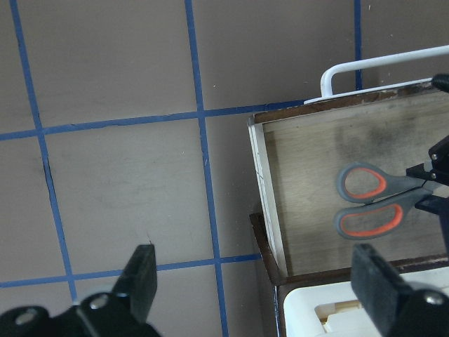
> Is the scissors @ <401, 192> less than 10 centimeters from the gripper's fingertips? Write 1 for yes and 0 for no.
0
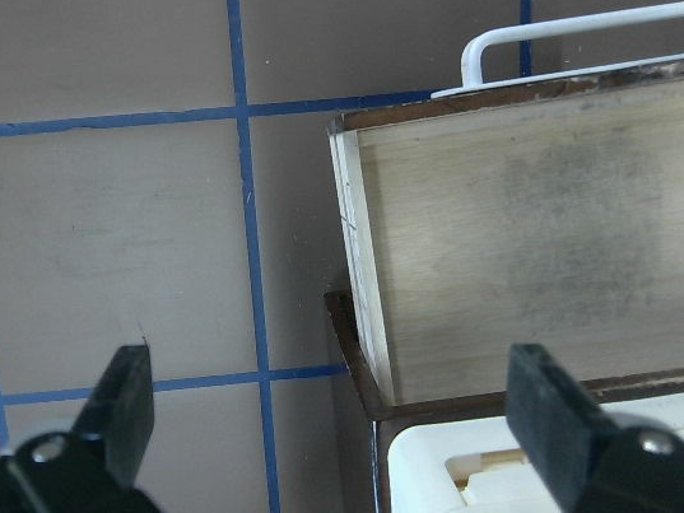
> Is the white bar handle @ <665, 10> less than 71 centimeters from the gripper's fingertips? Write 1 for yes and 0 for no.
1
